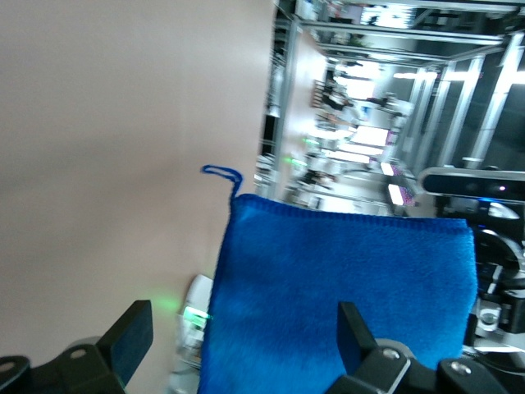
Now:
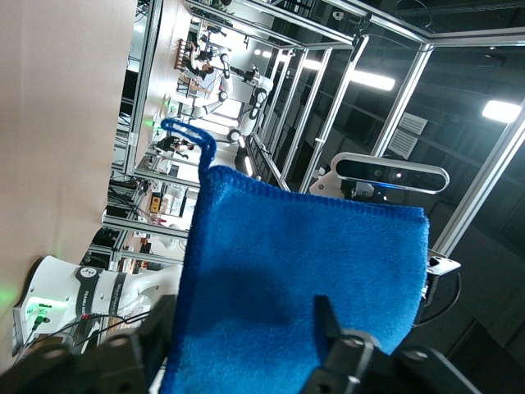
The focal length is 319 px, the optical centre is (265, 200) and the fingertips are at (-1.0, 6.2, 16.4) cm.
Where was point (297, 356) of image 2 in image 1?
[310, 350]
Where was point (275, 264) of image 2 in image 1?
[294, 271]
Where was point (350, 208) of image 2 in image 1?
[370, 222]
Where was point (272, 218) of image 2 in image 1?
[293, 233]
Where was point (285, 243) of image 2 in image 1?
[304, 253]
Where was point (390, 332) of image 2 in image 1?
[427, 347]
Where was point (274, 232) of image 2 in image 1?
[294, 244]
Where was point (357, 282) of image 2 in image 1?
[379, 291]
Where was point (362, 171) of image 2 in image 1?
[453, 185]
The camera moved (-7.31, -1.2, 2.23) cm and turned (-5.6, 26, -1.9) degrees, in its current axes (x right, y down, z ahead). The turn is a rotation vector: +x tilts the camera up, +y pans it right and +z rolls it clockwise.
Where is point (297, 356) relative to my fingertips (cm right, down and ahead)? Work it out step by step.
Match in image 1: (310, 350)
Lens distortion: small
Corrected for the turn = (310, 350) rotated by (5.6, -26, 1.9) degrees = (158, 318)
Disparity in x = 158 - 297 = -139 px
Pixels from centre = 158 - 265 = -107 px
Depth = (focal length * move right - pixels from centre * move ahead) / disparity = (319 * (-7.31) - (-107) * 2.23) / (-139) = (-2331.89 - (-238.61)) / (-139) = -2093.28 / (-139) = 15.1 cm
Right of the camera = (x - centre x) * depth / focal length = (297 - 265) * 15.1 / 319 = 1.5 cm
Down from the camera = (y - centre y) * depth / focal length = (356 - 200) * 15.1 / 319 = 7.4 cm
Offset = (right, down, depth) - fingertips = (1.5, 7.4, 15.1) - (-1.0, 6.2, 16.4) = (2.5, 1.2, -1.3) cm
Would the fingertips close on that exact spot? maybe
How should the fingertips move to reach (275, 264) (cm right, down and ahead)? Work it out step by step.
Match in image 1: (294, 271)
Lens distortion: small
Corrected for the turn = (294, 271) rotated by (5.6, -26, 1.9) degrees = (142, 240)
Disparity in x = 142 - 275 = -133 px
Pixels from centre = 142 - 265 = -123 px
Depth = (focal length * move right - pixels from centre * move ahead) / disparity = (319 * (-7.31) - (-123) * 2.23) / (-133) = (-2331.89 - (-274.29)) / (-133) = -2057.6 / (-133) = 15.5 cm
Right of the camera = (x - centre x) * depth / focal length = (275 - 265) * 15.5 / 319 = 0.5 cm
Down from the camera = (y - centre y) * depth / focal length = (264 - 200) * 15.5 / 319 = 3.1 cm
Offset = (right, down, depth) - fingertips = (0.5, 3.1, 15.5) - (-1.0, 6.2, 16.4) = (1.5, -3.1, -0.9) cm
Would the fingertips close on that exact spot? no
